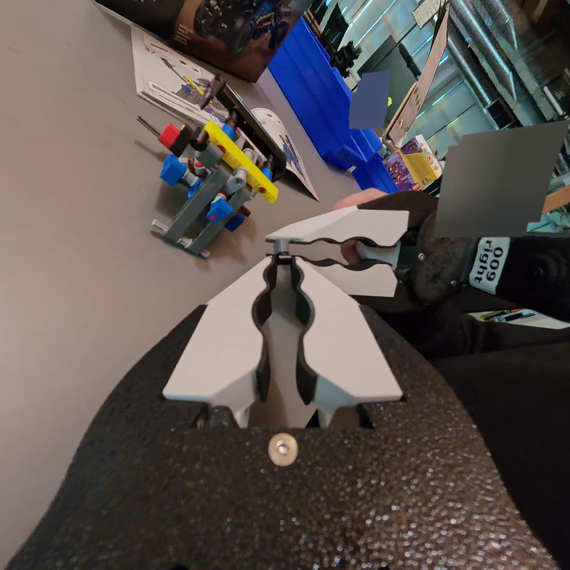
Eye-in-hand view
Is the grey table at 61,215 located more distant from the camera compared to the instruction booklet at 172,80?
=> no
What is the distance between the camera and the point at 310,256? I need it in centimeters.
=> 28.7
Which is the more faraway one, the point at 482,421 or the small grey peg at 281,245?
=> point at 482,421
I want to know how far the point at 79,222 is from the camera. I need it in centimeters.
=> 12.0
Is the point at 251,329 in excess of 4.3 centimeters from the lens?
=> yes
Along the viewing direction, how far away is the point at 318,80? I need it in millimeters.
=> 477
